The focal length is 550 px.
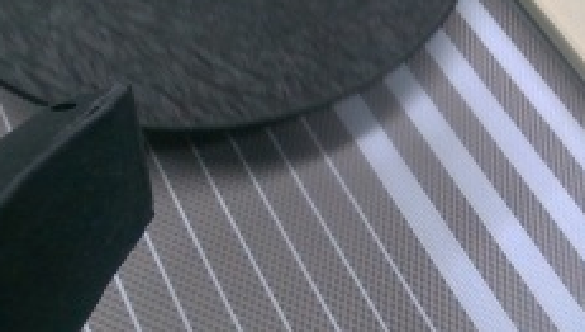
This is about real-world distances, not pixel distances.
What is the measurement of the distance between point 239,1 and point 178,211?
0.263 ft

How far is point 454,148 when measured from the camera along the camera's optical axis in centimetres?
19.2

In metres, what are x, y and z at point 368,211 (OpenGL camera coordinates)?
(0.026, -0.015, -0.184)

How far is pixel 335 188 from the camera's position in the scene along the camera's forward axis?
18.8 cm

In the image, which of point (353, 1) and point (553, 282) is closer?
point (553, 282)

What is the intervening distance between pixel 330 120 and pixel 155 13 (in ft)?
0.241

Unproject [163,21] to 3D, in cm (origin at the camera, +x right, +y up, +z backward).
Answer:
(-4.5, 5.2, -20.5)

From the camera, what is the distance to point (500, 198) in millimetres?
183

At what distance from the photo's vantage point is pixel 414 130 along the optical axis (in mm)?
196

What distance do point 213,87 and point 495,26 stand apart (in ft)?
0.375

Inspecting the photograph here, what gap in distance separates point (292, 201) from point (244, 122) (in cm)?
3.2

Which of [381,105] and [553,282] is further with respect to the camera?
[381,105]

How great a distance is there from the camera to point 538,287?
0.170m

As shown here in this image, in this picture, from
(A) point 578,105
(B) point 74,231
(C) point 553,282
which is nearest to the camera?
(B) point 74,231

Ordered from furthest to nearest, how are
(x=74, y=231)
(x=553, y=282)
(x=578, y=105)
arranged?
(x=578, y=105) > (x=553, y=282) > (x=74, y=231)

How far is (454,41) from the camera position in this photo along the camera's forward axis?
210 millimetres

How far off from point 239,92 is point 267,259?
2.15 inches

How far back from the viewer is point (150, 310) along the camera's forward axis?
17.6 centimetres

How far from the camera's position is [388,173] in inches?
7.46

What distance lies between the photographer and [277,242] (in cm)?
18.2

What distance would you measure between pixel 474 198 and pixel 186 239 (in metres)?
0.097

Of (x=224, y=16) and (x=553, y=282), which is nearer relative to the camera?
(x=553, y=282)

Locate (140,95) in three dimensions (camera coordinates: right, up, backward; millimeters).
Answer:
(-47, 23, -186)
